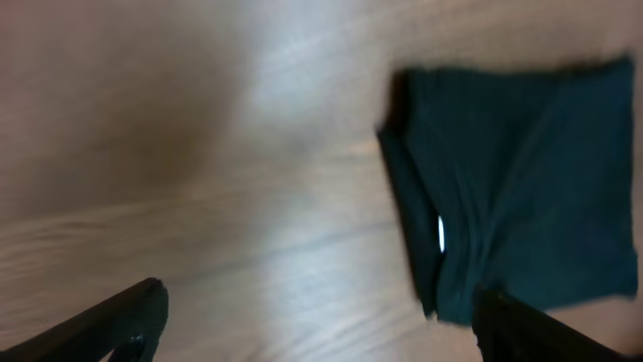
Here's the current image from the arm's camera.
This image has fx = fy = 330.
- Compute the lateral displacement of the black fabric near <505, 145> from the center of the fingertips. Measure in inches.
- right 5.9 inches
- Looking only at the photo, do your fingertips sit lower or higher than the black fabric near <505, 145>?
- lower
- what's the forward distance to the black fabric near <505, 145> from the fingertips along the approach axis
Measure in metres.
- 0.182 metres
